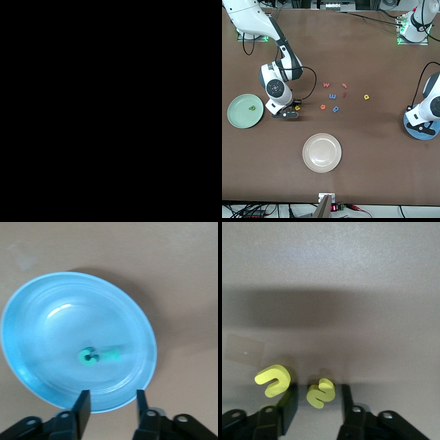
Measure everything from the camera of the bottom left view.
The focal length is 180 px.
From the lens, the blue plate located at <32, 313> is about 229 millimeters away.
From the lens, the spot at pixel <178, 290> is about 199 millimeters away.
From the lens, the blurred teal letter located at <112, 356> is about 238 millimeters away.
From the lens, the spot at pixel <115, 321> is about 216 millimeters away.
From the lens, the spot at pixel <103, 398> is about 260 millimeters away.
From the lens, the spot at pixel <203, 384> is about 239 millimeters away.
